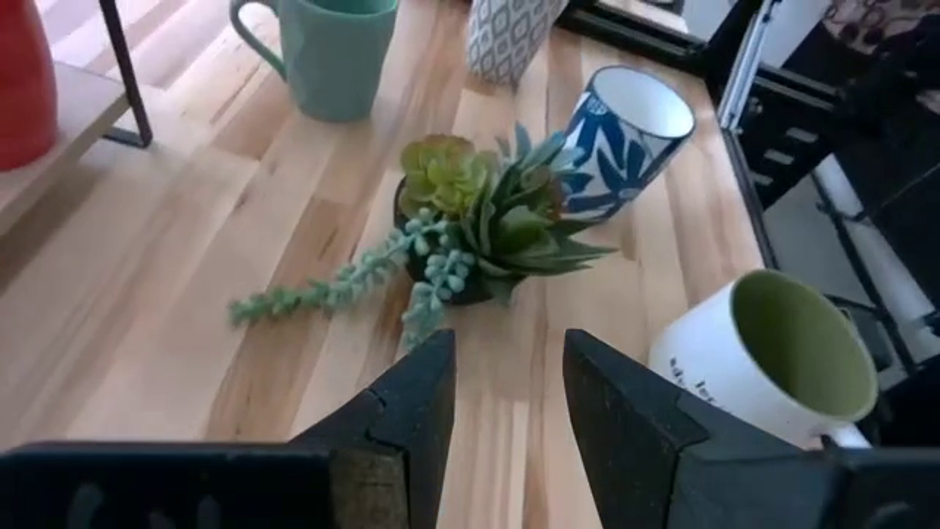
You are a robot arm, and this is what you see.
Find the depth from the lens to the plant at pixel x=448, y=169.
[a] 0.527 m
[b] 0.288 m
b
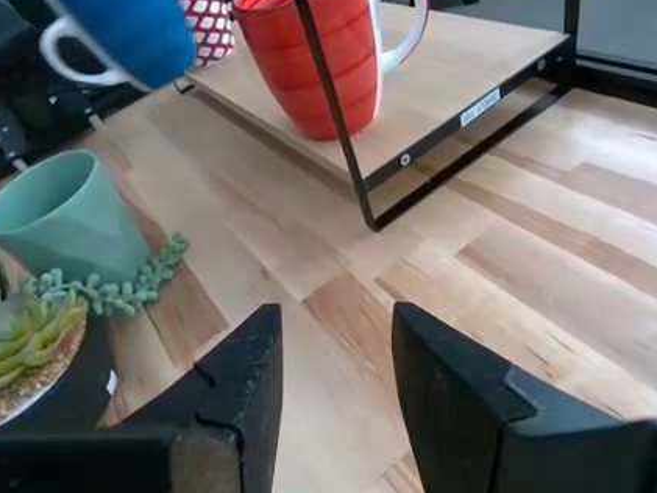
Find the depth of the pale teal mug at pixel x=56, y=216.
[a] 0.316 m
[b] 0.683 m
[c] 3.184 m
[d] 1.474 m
a
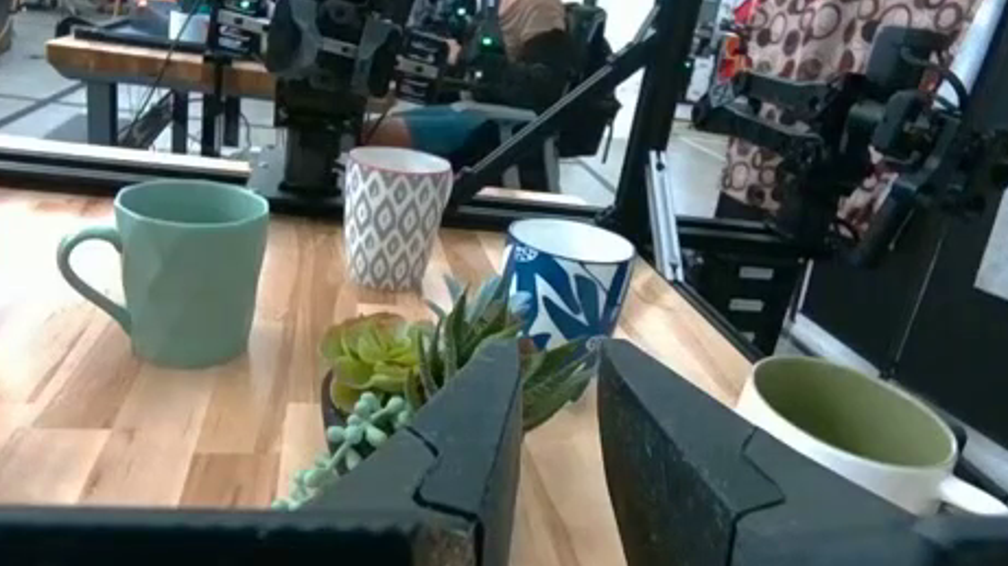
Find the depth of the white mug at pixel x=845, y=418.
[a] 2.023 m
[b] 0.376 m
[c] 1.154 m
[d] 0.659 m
b
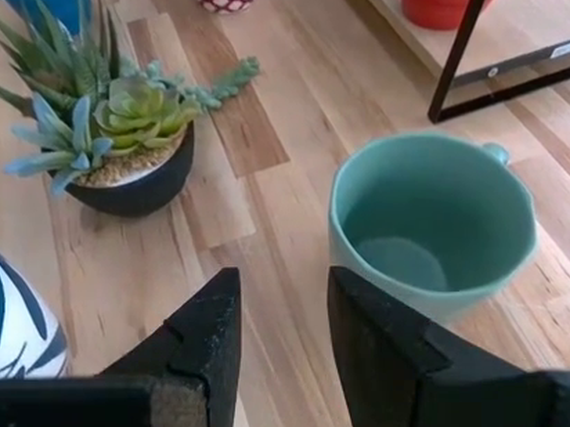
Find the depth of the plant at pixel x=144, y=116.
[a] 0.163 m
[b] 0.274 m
b
